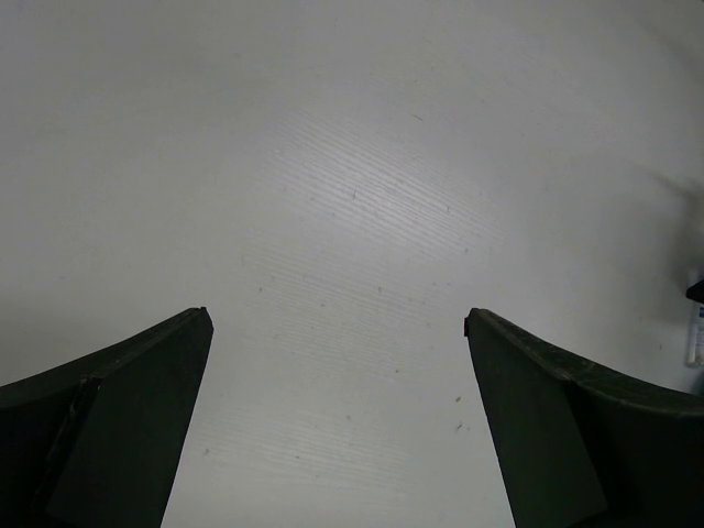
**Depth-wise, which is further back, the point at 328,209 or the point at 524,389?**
the point at 328,209

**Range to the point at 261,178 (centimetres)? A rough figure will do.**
about 32 cm

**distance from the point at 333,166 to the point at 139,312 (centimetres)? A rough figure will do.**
about 18 cm

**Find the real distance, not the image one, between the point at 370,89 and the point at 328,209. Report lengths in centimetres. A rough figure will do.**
about 10 cm

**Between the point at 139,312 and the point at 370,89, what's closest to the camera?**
the point at 139,312

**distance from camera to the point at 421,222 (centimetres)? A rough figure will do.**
about 37 cm

